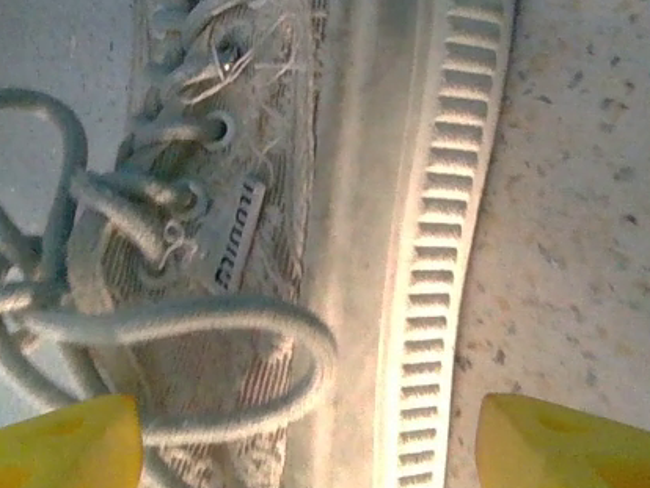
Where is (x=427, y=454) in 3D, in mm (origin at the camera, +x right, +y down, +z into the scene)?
(22, 45, 136)

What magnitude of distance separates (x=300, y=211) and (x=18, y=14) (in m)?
0.40

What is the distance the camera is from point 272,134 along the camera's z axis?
0.374 feet

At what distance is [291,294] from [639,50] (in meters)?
0.08

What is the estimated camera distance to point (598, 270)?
11.8 centimetres

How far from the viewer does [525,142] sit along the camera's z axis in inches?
5.00

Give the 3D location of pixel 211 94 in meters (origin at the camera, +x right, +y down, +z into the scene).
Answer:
(-0.023, -0.030, 0.121)

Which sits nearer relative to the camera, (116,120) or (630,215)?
(630,215)

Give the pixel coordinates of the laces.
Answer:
(30,239)

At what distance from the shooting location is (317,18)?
0.359ft

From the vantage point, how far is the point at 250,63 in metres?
0.12

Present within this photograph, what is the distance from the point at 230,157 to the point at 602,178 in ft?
0.23

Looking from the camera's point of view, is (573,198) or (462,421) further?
(462,421)

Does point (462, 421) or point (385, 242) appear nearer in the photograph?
point (385, 242)

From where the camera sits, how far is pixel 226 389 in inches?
4.61

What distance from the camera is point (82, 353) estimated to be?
0.11m

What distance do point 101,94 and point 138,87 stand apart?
0.16m

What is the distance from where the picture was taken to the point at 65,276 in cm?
11.3
